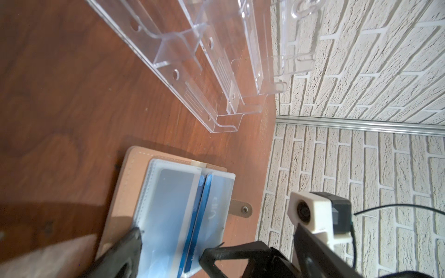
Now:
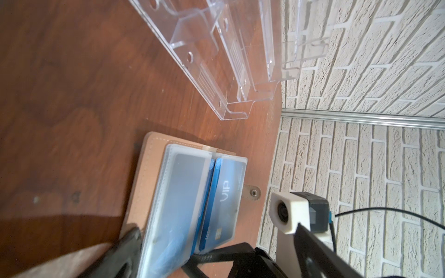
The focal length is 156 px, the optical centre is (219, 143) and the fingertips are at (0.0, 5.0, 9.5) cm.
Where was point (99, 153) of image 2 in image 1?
[75, 179]
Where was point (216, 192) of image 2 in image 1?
[206, 209]
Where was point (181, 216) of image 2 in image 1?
[166, 234]
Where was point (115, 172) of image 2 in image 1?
[93, 195]
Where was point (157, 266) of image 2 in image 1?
out of view
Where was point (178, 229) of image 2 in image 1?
[162, 248]
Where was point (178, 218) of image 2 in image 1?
[163, 237]
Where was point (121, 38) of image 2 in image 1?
[100, 61]
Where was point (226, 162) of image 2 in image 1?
[216, 178]
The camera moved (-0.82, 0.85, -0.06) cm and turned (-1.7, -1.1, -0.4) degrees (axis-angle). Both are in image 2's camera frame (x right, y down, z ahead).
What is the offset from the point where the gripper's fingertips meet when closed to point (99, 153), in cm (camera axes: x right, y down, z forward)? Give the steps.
In image 1: (75, 179)
Lens distortion: small, but non-square pixels can throw off triangulation
Depth ≈ 7.5 cm
Right of the camera = (x - centre x) × depth / focal length = (99 - 219) × 7.5 / 156 = -5.8 cm
Down from the camera = (y - centre y) × depth / focal length = (153 - 143) × 7.5 / 156 = 0.5 cm
From the fingertips = (right, down, depth) - fingertips = (-5.8, 0.5, 7.5) - (0.0, 5.0, 9.5) = (-5.8, -4.5, -2.0) cm
Between the fingers? no
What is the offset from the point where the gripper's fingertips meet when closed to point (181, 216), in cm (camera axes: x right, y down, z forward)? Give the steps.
In image 1: (166, 234)
Lens distortion: small
Corrected for the turn = (166, 234) rotated by (1.7, 1.1, 0.4) degrees = (170, 227)
Parallax in x = 170 - 181 = -11 px
Pixels from centre = 170 - 219 = -49 px
Depth = (focal length × move right - pixels from centre × move ahead) / parallax = (156 × (-0.82) - (-49) × (-0.06)) / (-11) = (-127.92 - 2.94) / (-11) = -130.86 / (-11) = 11.9 cm
Right of the camera ≈ -2.8 cm
Down from the camera ≈ 5.2 cm
From the fingertips = (right, down, depth) - fingertips = (-2.8, 5.2, 11.9) - (0.0, 5.0, 9.5) = (-2.8, 0.2, 2.4) cm
Between the fingers? no
